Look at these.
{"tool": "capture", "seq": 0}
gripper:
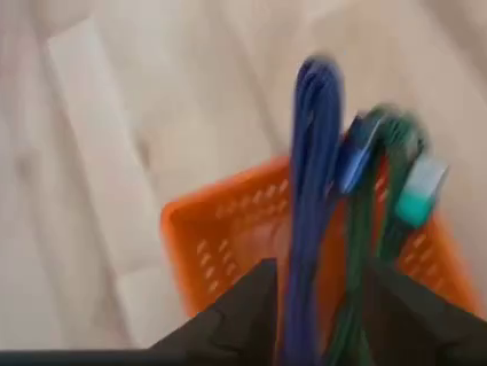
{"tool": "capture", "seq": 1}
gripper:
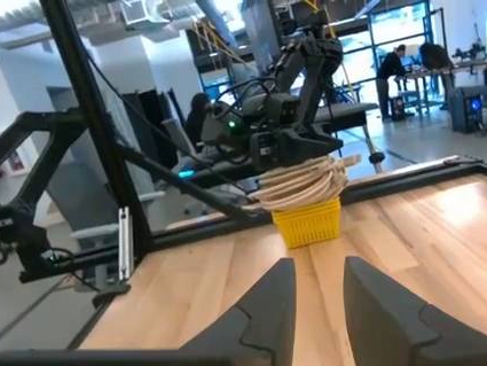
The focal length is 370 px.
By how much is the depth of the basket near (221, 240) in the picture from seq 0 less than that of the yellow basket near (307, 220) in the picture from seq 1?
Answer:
42.3 centimeters
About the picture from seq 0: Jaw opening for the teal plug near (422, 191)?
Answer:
1.3 centimeters
